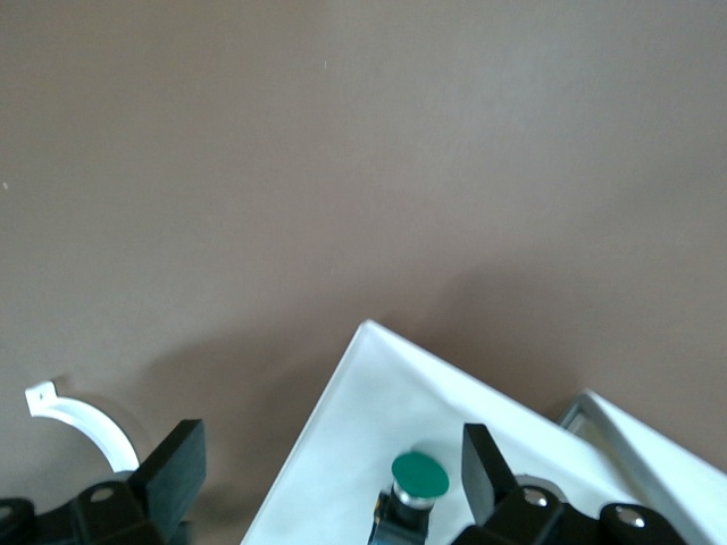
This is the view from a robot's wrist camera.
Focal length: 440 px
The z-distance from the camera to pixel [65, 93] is 390 mm.
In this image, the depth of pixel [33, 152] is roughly 404 mm.
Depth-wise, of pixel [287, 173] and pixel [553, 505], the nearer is pixel [553, 505].
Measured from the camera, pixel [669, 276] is 331 mm away.
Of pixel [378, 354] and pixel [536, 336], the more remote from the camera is pixel [536, 336].
